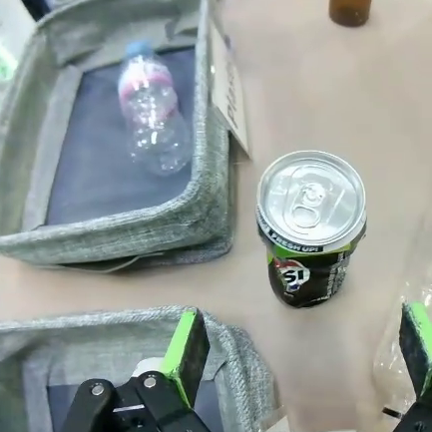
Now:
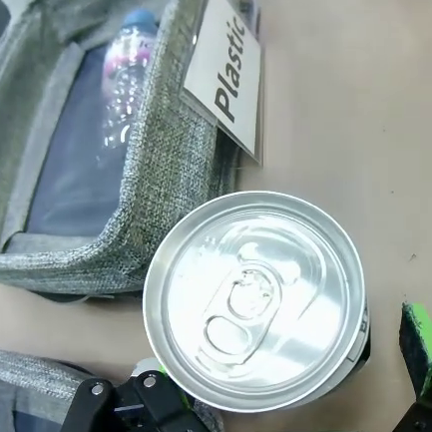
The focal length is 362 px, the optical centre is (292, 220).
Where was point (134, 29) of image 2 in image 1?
[144, 57]
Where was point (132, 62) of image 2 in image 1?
[145, 84]
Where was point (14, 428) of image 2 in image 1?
[48, 404]
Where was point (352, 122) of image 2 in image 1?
[314, 129]
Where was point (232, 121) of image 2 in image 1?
[236, 128]
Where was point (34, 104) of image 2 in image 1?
[41, 117]
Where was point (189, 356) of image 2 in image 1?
[285, 227]
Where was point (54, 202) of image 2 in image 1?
[74, 198]
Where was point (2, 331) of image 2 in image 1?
[25, 318]
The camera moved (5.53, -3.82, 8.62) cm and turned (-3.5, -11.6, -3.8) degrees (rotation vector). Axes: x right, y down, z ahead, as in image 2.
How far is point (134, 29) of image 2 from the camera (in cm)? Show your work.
In image 1: (144, 57)
Lens distortion: too large to triangulate
Depth ≈ 24.3 cm
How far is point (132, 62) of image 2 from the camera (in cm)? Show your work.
In image 1: (145, 84)
Lens distortion: too large to triangulate
Depth ≈ 22.7 cm
